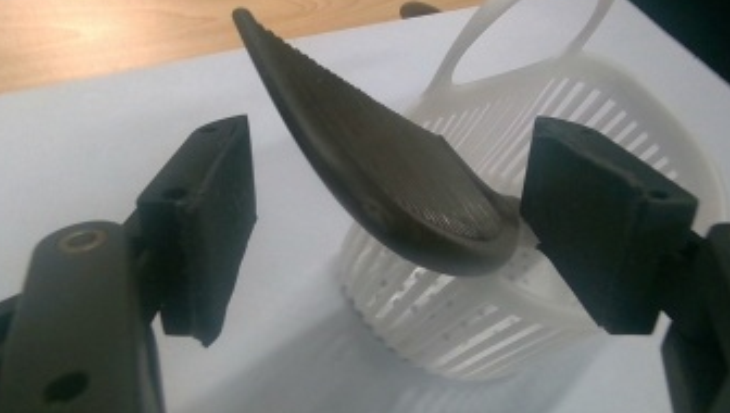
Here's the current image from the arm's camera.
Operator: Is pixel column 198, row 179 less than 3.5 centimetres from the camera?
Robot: no
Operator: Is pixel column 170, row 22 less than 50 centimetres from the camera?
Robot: yes
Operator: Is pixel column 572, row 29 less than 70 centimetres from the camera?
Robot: yes
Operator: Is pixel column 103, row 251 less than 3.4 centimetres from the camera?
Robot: no
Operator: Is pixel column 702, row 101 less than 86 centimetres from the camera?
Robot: yes
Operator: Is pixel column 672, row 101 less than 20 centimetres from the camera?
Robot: no
